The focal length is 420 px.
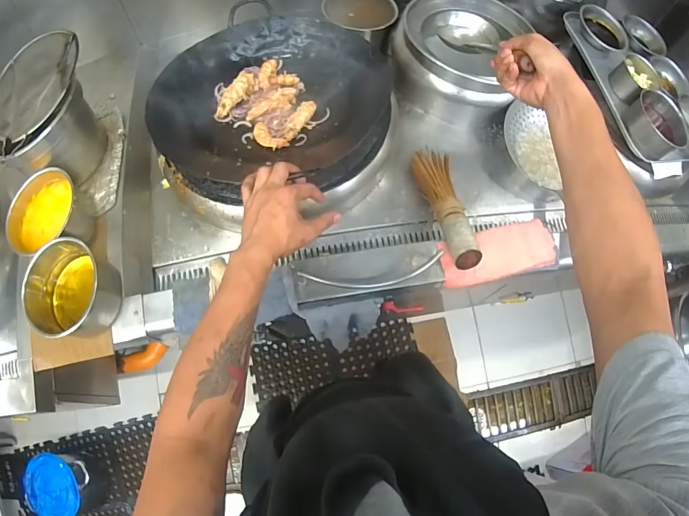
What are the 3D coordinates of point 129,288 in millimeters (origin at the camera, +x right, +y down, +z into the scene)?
(-419, 47, 748)

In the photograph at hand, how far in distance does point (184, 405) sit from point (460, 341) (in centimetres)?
126.8

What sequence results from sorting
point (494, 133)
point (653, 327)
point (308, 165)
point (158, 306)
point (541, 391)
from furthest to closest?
point (541, 391) → point (494, 133) → point (308, 165) → point (158, 306) → point (653, 327)

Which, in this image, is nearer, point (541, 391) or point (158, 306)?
point (158, 306)

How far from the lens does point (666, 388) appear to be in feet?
0.737

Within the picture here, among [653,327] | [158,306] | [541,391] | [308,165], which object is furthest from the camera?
[541,391]

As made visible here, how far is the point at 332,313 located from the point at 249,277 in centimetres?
30.8

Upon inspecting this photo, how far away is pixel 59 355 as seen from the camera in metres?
0.669

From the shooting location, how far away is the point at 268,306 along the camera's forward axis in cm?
71.2

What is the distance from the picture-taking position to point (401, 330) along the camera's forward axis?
147.7 cm

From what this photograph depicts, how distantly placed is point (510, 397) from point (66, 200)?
5.010 ft

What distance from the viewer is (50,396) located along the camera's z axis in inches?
27.72

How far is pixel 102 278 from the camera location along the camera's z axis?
2.302 feet

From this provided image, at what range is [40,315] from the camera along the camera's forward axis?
24.80 inches

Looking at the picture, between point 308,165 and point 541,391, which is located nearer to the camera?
point 308,165

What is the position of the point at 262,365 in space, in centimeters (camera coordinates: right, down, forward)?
(-29.0, 37.2, 142.5)

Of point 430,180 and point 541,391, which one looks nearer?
point 430,180

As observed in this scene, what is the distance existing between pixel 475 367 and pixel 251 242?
1213 mm

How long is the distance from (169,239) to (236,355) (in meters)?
0.488

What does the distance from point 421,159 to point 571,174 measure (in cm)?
47.6

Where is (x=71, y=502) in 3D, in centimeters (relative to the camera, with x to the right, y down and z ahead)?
(-92.3, 76.1, 100.6)

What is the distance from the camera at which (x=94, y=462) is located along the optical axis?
50.61 inches

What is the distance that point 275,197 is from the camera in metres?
0.521
